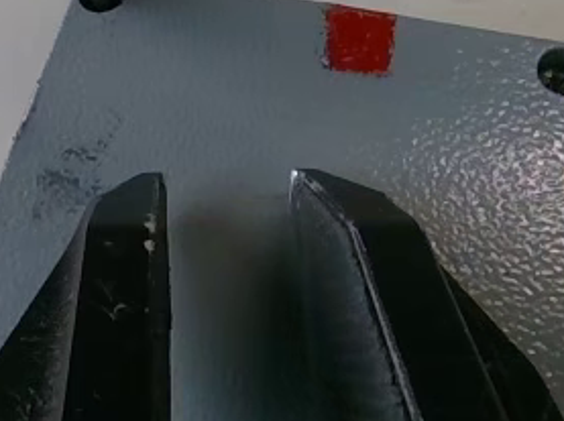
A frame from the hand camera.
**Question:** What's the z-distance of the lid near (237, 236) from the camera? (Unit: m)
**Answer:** It's roughly 0.105 m from the lens.

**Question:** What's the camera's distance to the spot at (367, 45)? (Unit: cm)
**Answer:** The spot at (367, 45) sits about 11.5 cm away.

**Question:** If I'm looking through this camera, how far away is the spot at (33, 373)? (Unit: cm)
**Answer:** The spot at (33, 373) sits about 6.7 cm away.

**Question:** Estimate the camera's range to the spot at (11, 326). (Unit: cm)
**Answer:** Looks like 10.0 cm.

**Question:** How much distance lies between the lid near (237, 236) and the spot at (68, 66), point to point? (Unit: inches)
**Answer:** They're about 1.4 in apart.

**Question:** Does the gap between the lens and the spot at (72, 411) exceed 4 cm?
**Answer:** Yes

